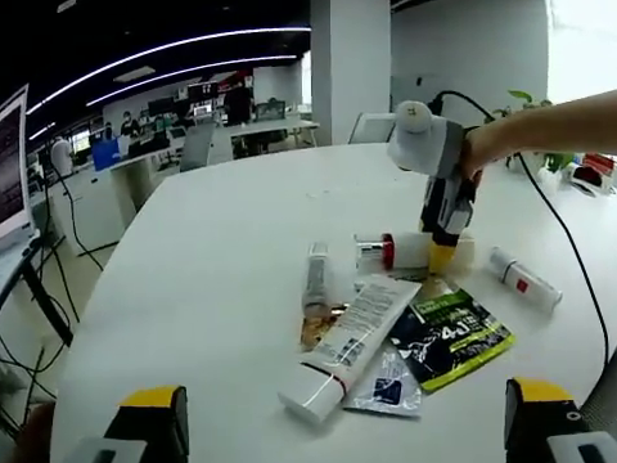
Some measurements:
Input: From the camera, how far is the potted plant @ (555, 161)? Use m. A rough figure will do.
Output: 0.77 m
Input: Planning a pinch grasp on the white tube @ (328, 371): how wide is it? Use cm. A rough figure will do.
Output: 4 cm
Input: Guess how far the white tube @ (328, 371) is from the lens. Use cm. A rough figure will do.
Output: 19 cm
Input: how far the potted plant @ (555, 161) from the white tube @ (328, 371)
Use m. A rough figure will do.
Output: 1.11 m
